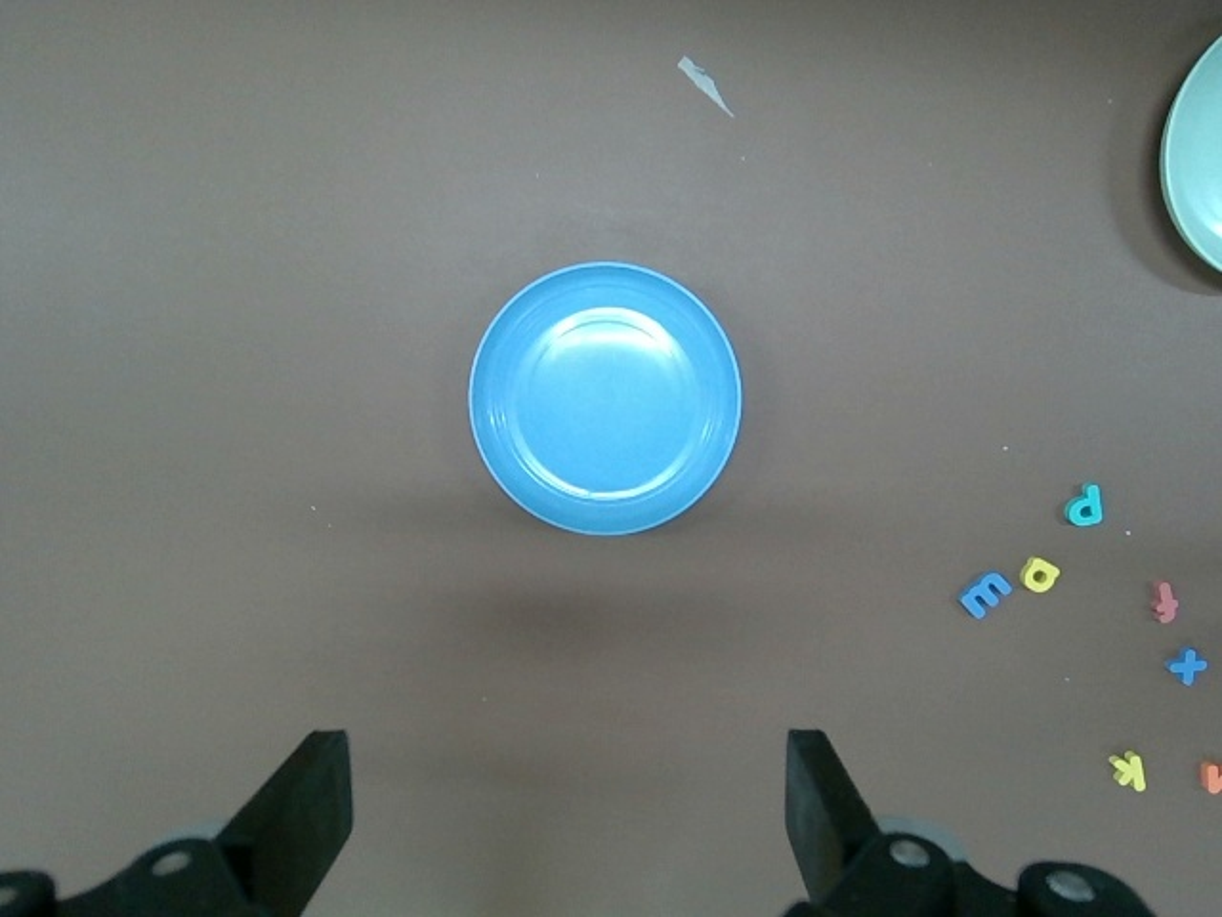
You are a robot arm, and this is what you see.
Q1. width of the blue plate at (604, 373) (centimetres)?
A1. Around 19.6 centimetres across.

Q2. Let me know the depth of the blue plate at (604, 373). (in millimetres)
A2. That's 550 millimetres.

